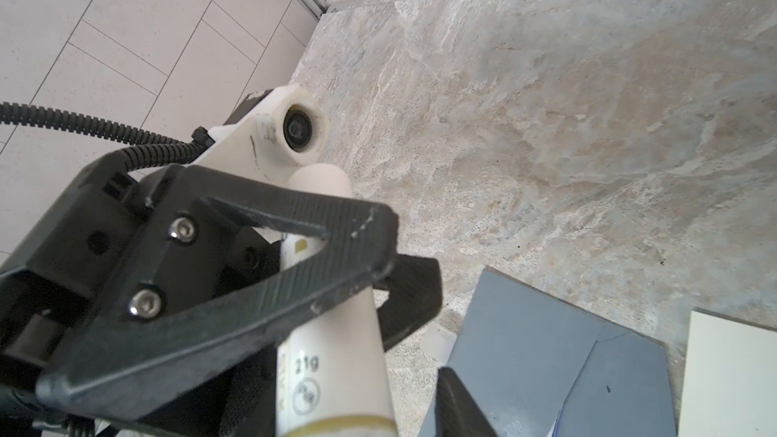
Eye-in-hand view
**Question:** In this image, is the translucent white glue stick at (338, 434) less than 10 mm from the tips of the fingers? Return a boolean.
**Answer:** false

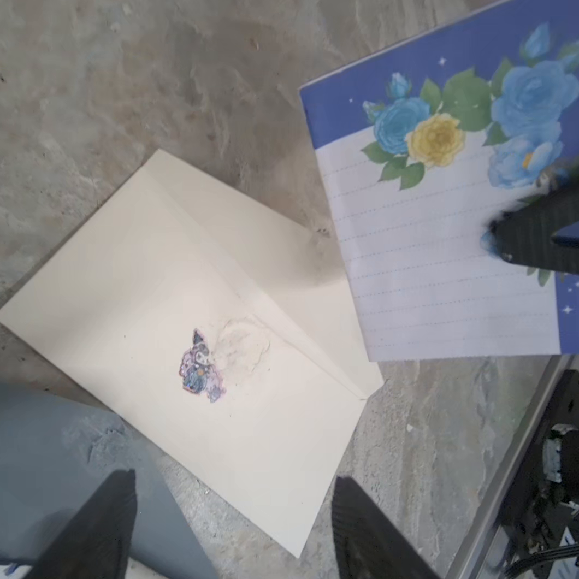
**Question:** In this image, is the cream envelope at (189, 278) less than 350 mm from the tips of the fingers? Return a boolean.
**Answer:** true

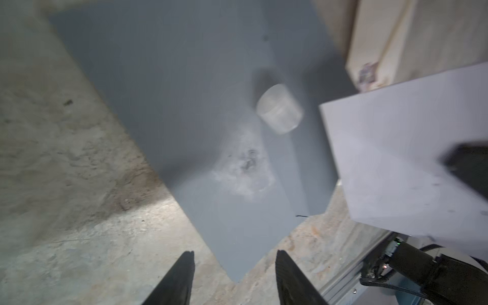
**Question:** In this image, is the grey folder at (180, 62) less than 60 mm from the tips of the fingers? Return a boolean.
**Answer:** false

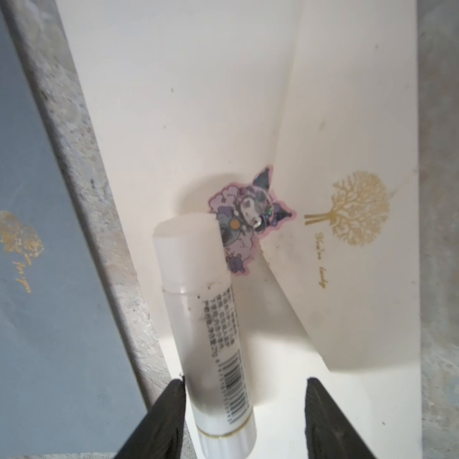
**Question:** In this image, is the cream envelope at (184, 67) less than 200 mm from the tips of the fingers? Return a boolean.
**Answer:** true

